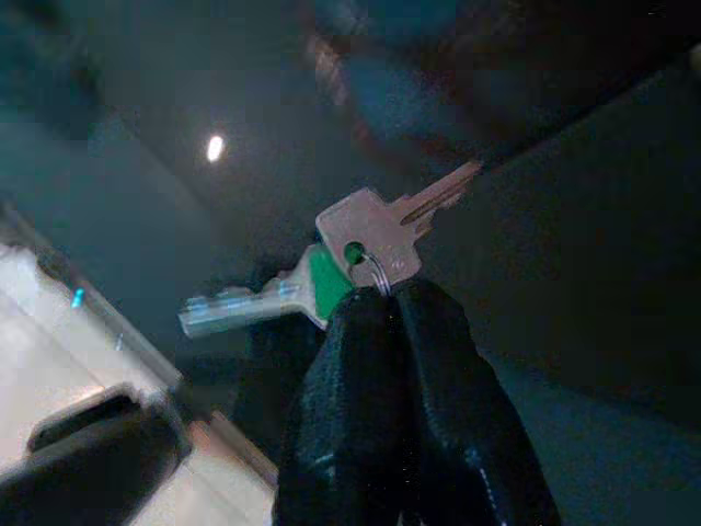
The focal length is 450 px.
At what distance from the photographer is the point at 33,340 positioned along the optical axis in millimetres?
770

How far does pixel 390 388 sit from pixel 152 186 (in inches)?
4.21

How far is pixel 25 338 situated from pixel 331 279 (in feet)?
2.85

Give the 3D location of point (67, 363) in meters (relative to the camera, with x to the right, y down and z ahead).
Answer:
(-0.490, 0.183, 0.766)

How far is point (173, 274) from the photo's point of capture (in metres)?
0.13

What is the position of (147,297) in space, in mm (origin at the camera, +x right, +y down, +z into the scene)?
(-60, 12, 130)

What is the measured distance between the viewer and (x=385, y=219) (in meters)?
0.12

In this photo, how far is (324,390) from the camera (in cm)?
6.4

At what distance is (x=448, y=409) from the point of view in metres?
0.06

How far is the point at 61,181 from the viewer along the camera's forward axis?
0.13 metres

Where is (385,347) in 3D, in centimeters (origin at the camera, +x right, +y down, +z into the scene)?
(0.6, 1.5, 7.2)

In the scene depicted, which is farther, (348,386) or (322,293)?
(322,293)

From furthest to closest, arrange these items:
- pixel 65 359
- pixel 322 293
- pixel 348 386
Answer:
pixel 65 359 > pixel 322 293 > pixel 348 386

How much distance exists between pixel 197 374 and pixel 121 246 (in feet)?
0.14

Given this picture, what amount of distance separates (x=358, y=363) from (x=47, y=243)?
11.1 centimetres

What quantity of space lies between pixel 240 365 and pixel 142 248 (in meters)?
0.05

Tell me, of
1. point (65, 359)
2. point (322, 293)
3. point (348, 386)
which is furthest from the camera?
point (65, 359)

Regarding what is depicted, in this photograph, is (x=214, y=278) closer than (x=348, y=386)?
No

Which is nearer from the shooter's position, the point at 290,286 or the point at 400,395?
the point at 400,395

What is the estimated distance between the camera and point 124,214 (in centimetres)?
13.3

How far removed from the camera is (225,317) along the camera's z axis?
12.3 cm

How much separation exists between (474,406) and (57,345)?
2.936ft

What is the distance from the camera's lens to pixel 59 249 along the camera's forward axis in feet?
0.42
